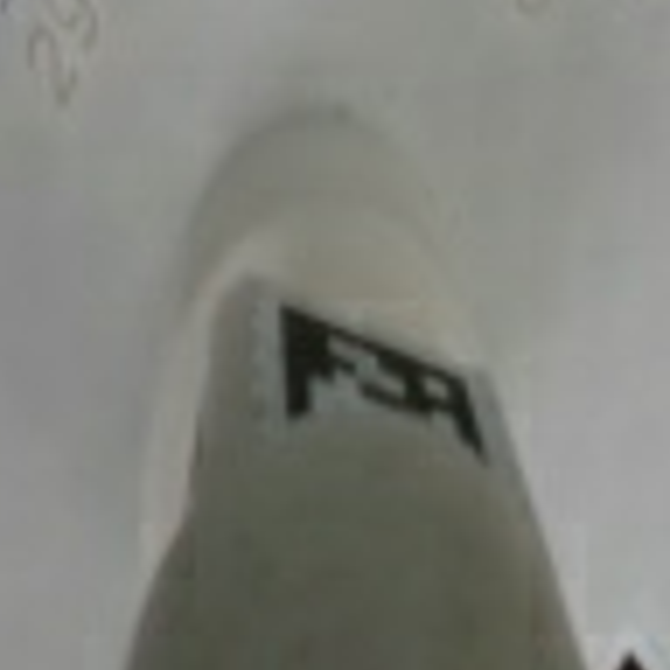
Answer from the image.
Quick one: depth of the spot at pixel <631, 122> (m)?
0.153 metres

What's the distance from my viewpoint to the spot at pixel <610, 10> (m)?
0.150 metres

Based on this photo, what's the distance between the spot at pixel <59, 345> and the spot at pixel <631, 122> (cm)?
8.2 centimetres

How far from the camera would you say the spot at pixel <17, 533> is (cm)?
16.0 centimetres

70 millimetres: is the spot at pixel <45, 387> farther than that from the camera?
yes

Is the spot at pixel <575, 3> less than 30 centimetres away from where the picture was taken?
yes

